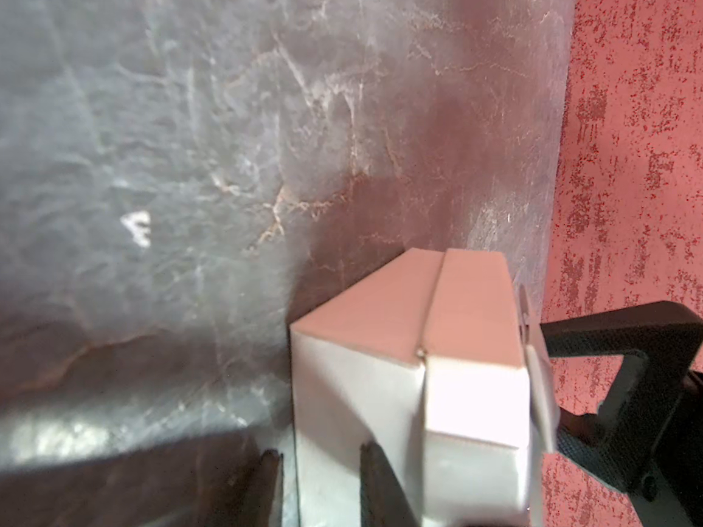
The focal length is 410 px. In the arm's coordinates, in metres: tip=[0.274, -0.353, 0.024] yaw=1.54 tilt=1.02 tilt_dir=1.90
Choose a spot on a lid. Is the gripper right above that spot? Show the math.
Lid: at (475, 327)
Where the gripper would land: (322, 467)
Gap right in the picture ≈ 0.022 m
Gap up in the picture ≈ 0.031 m
Picture right, in the arm's axes = (cos(yaw), sin(yaw)) = (cos(1.54), sin(1.54)) = (0.031, 1.000)
Picture up, in the arm's axes = (-sin(yaw), cos(yaw)) = (-1.000, 0.031)
Move = gap right × picture right + gap up × picture up = 0.022 × (0.031, 1.000) + 0.031 × (-1.000, 0.031) = (-0.030, 0.023) m
Goal = tip + move = (0.274, -0.353) + (-0.030, 0.023) = (0.244, -0.330) m
Distance to move = √((-0.030)² + 0.023²) = 0.038 m
Lined up (within 0.02 m)? 0.038 ≥ 0.02, so no
